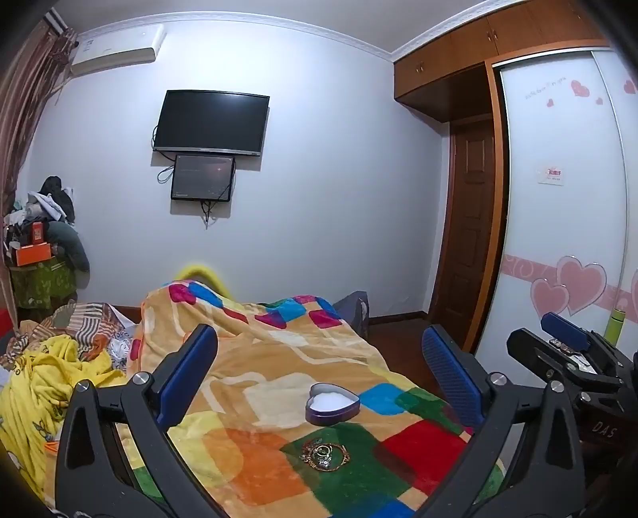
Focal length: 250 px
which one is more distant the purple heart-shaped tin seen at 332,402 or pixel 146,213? pixel 146,213
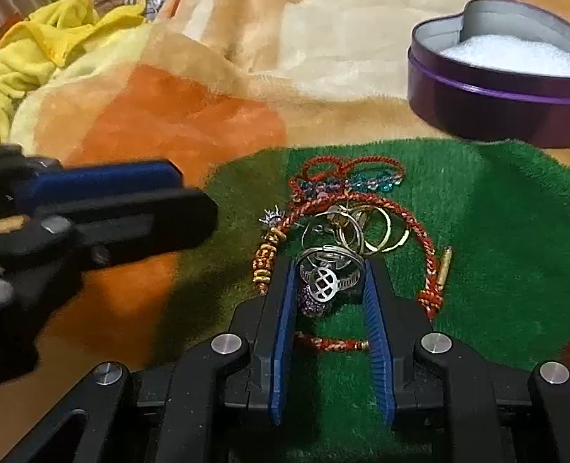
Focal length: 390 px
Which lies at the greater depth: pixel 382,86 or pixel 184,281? pixel 382,86
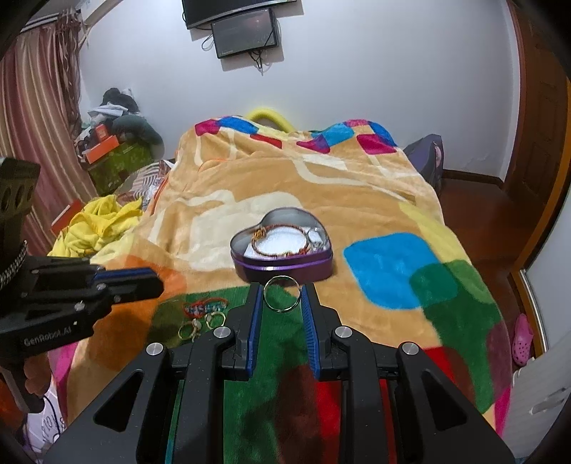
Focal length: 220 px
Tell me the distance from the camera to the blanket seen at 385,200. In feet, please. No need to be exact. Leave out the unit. 1
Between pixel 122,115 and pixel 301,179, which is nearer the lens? pixel 301,179
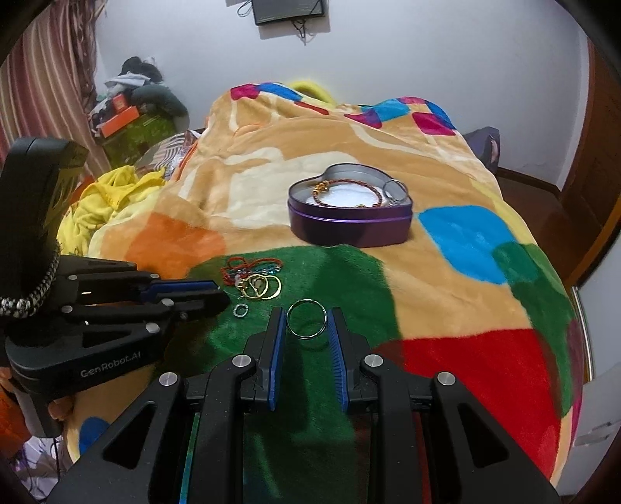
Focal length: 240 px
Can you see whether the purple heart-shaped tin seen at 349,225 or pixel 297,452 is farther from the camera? purple heart-shaped tin seen at 349,225
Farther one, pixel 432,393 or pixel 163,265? pixel 163,265
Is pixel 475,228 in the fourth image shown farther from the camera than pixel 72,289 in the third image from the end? yes
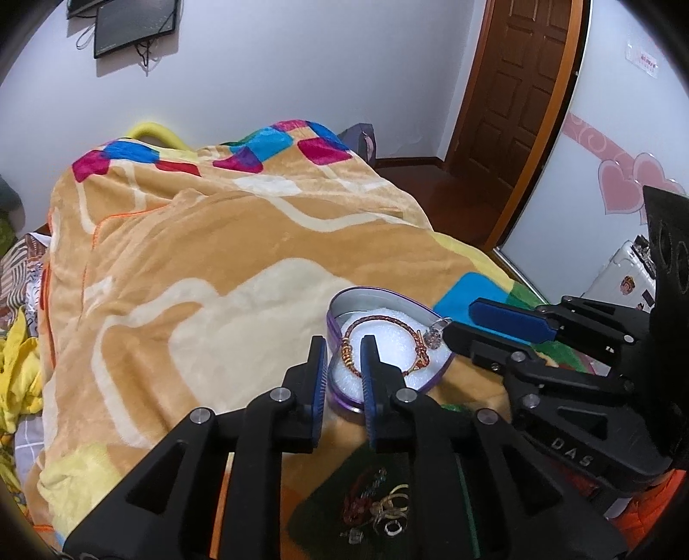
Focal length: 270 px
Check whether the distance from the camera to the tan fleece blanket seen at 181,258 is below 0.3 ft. no
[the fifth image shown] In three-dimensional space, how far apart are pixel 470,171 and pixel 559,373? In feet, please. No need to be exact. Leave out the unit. 7
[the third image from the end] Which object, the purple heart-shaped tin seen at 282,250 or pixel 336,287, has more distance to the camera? purple heart-shaped tin seen at 282,250
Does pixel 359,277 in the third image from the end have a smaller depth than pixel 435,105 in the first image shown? yes
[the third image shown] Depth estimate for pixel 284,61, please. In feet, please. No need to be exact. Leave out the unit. 3
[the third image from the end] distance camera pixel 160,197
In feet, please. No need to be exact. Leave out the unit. 2
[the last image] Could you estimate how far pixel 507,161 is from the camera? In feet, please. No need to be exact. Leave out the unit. 5
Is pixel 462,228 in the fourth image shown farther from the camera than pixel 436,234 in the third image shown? no
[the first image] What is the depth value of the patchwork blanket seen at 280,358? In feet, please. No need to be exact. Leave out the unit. 2
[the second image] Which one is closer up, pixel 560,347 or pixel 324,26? pixel 560,347
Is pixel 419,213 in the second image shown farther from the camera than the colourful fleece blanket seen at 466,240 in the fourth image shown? no
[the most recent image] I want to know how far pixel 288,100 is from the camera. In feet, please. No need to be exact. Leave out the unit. 4
